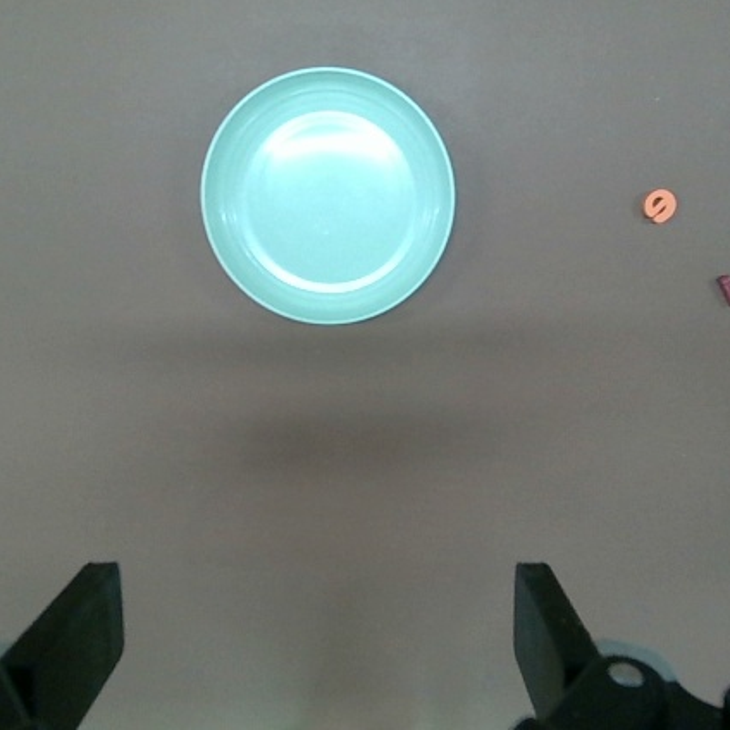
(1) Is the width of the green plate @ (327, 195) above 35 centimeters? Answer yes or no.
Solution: no
